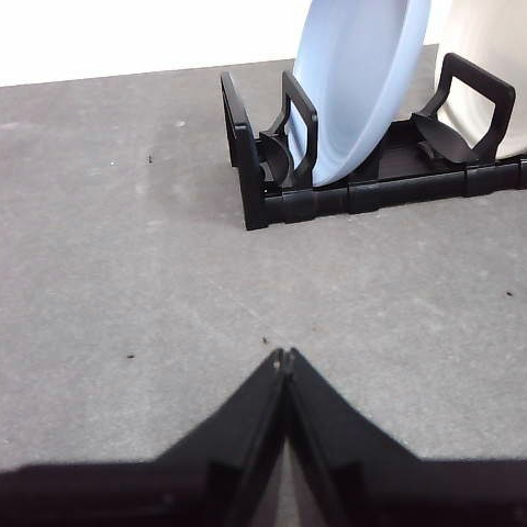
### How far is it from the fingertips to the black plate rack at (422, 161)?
34.1 centimeters

